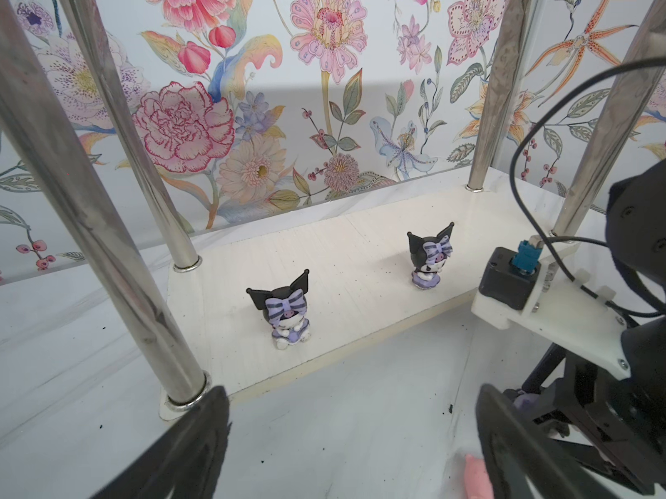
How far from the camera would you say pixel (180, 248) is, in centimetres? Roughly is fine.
33 cm
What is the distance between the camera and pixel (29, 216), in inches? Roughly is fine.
18 in
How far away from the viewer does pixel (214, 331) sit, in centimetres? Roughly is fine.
27 cm
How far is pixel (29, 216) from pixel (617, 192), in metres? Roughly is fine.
0.68 m
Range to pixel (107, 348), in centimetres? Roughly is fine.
34 cm
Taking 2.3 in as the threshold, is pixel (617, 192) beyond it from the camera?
Yes
